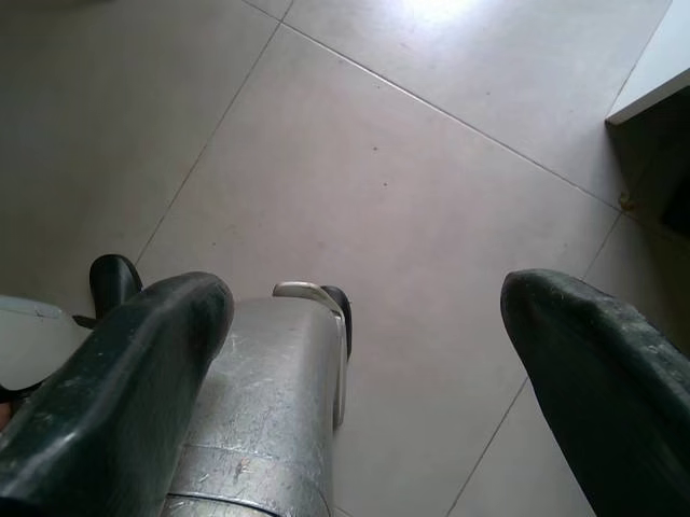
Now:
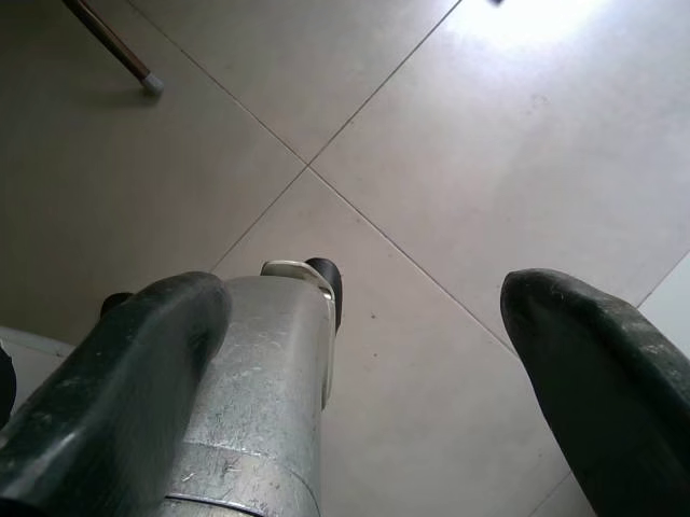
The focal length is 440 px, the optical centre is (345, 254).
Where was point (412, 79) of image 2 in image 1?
out of view
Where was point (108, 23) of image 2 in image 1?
out of view
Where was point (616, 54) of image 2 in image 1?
out of view
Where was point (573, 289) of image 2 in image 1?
on the gripper
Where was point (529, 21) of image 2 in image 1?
out of view
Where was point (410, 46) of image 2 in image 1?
out of view
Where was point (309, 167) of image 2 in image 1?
[283, 21]
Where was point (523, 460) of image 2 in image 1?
[552, 252]
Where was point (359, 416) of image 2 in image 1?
[384, 246]
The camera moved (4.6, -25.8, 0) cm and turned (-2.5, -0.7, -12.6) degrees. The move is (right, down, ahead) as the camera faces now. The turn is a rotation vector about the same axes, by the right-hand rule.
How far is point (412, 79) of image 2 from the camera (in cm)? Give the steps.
Same point in image 1: out of view, so can't triangulate
Estimated depth: about 63.1 cm
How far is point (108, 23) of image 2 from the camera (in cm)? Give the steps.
Same point in image 1: out of view, so can't triangulate
Estimated depth: about 63.5 cm
